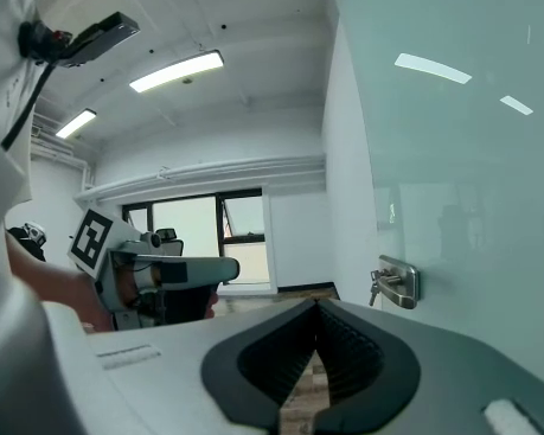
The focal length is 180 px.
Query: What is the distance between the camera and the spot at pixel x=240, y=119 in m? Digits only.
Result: 2.56
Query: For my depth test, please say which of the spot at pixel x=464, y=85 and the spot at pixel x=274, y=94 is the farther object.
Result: spot at pixel x=274, y=94
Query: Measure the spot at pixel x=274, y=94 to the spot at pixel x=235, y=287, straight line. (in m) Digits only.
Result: 3.00
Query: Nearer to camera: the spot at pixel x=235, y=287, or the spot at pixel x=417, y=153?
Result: spot at pixel x=417, y=153
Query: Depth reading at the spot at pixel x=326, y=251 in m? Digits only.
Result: 2.48
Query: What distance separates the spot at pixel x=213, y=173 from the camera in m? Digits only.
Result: 2.53
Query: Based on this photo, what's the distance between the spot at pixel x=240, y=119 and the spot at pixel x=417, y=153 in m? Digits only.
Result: 2.81
